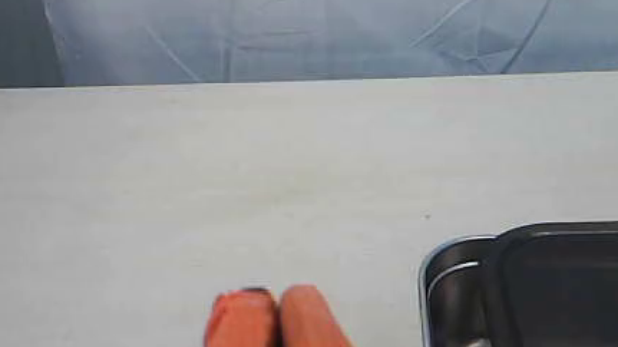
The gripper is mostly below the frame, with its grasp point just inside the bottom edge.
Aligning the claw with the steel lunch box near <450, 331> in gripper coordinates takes 91 millimetres right and 140 millimetres down.
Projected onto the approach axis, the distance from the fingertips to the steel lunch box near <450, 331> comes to 207 millimetres.
